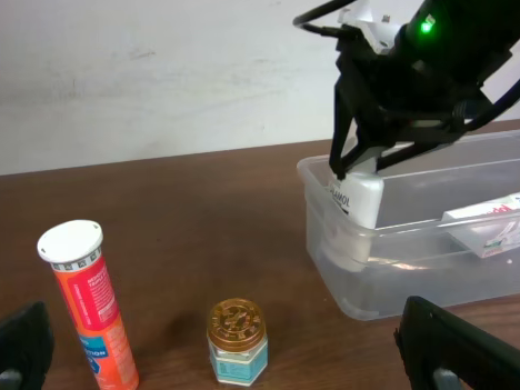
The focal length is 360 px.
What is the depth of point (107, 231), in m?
0.440
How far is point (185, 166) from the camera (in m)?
0.590
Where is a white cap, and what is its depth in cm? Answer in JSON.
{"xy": [70, 240], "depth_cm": 19.7}
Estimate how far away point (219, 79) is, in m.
0.576
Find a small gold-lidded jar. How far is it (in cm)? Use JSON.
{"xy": [236, 319], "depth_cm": 24.6}
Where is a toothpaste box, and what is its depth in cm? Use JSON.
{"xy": [490, 239], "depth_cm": 25.7}
